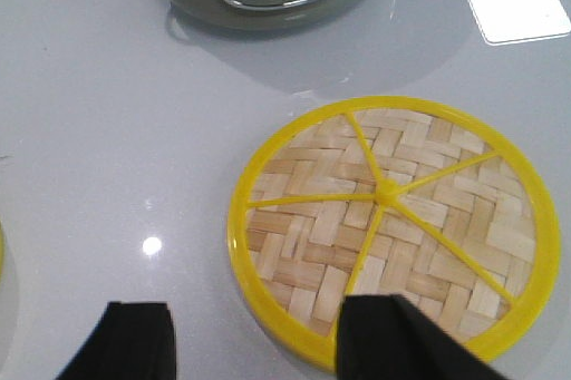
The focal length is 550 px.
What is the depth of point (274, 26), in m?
0.495
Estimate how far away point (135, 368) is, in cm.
8.4
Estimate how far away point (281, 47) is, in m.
0.516
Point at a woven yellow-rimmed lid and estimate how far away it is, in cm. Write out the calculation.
Location: (390, 214)
Edges: (228, 242), (557, 221)
Size in pixels = sqrt((557 - 228)^2 + (242 - 221)^2) = 330 px
True size: about 21.8 cm
Distance from the camera = focal length * true size / size in pixels = 550 * 21.8 / 330 = 36.3 cm
